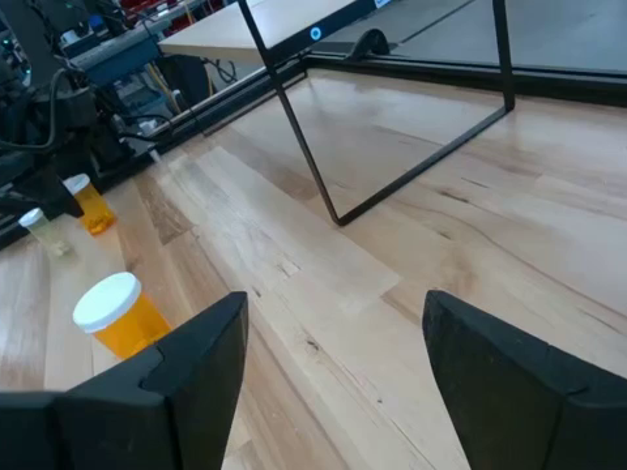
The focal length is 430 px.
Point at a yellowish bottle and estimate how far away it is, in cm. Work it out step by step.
Pixel: (98, 217)
Edges: (70, 178), (105, 230)
Apparent size = sqrt((105 - 70)^2 + (230 - 178)^2) = 63 px
True size ≈ 7.5 cm
Depth = focal length * true size / apparent size = 430 * 7.5 / 63 = 51.2 cm
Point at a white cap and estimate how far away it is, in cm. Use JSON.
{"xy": [109, 299], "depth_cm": 26.7}
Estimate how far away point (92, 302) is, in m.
0.27
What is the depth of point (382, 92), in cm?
53.8
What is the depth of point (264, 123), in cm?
61.9
